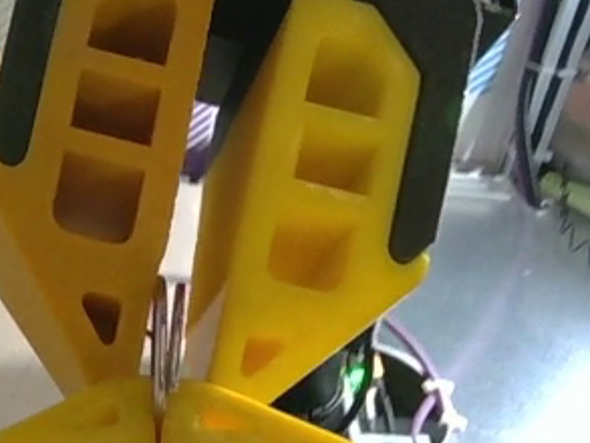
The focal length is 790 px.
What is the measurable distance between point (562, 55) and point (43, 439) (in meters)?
0.73

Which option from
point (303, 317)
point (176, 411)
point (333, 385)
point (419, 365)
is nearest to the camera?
point (176, 411)

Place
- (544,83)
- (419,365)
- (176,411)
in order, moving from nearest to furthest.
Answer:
1. (176,411)
2. (419,365)
3. (544,83)

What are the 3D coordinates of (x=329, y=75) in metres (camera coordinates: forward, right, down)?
(0.111, 0.005, -0.020)

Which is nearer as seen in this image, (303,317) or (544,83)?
(303,317)

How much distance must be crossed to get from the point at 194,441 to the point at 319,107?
0.154 feet

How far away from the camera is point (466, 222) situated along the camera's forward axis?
743mm

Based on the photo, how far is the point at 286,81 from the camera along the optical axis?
0.341 ft

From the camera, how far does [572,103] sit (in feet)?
2.90

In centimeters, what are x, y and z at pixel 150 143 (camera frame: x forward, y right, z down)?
(10.2, -1.9, -1.0)

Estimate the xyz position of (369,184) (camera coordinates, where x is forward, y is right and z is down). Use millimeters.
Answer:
(107, 9, -5)

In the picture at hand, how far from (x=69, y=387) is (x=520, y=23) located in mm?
704

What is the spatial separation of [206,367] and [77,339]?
0.02 meters

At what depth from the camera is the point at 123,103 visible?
0.10 meters

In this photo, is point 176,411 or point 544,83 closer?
point 176,411

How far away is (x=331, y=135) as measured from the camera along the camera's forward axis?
10.6 cm

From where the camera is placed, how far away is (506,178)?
31.70 inches

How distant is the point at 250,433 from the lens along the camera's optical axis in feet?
0.26

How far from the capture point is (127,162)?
0.319 ft

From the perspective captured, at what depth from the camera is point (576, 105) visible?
0.88 metres

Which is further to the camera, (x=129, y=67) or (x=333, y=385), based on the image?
(x=333, y=385)

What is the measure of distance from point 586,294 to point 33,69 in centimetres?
64.5
